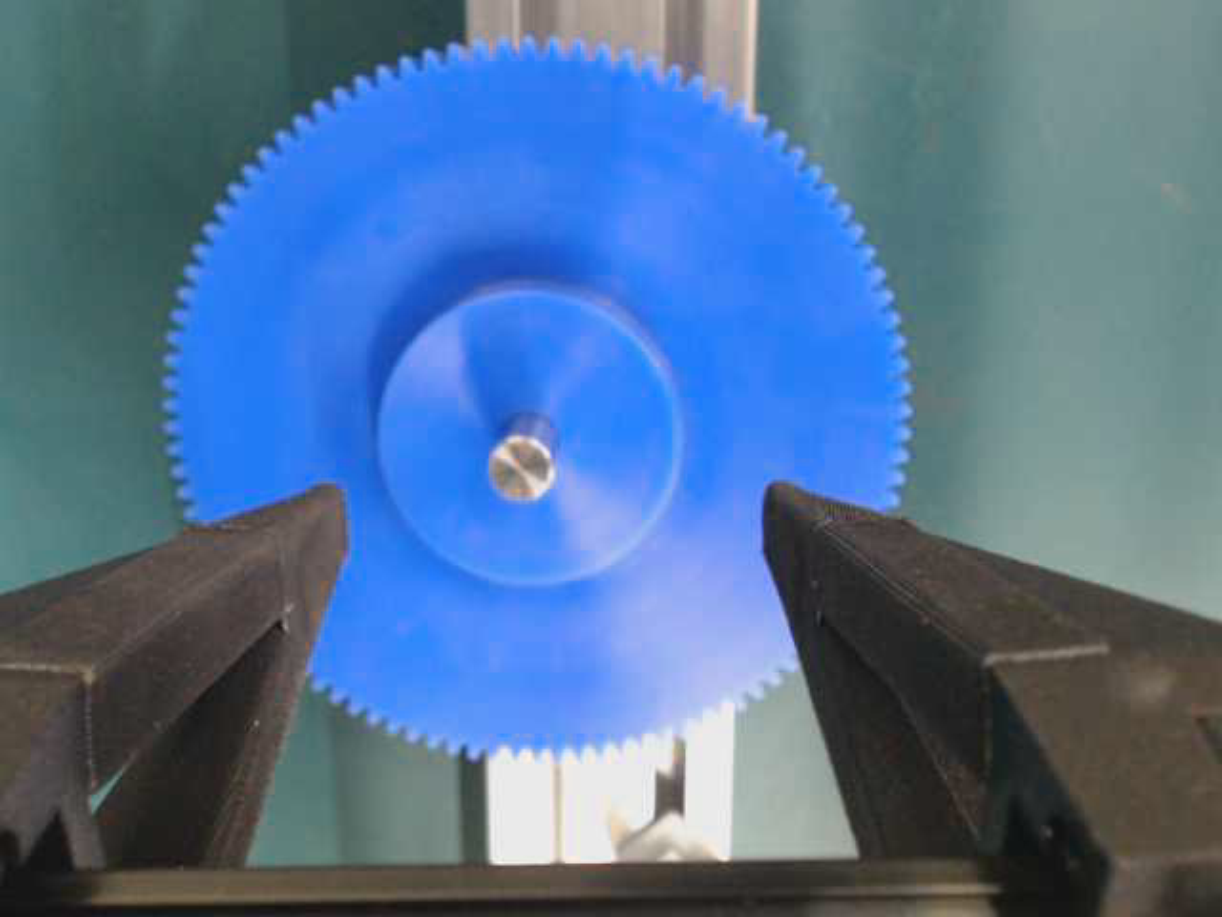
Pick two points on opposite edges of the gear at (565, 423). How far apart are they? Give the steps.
True size ≈ 14.3 cm
Opposite edges: (319, 103), (764, 681)
Size in pixels = √((764 - 319)² + (681 - 103)²) = 729 px
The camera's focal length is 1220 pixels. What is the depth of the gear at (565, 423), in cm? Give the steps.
Distance from the camera = focal length × true size / size in pixels = 1220 × 14.3 / 729 = 23.9 cm
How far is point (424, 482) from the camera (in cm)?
23.3
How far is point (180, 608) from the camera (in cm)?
11.4
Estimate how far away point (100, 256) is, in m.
0.287
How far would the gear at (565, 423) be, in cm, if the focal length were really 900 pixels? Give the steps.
Distance from the camera = focal length × true size / size in pixels = 900 × 14.3 / 729 = 17.7 cm
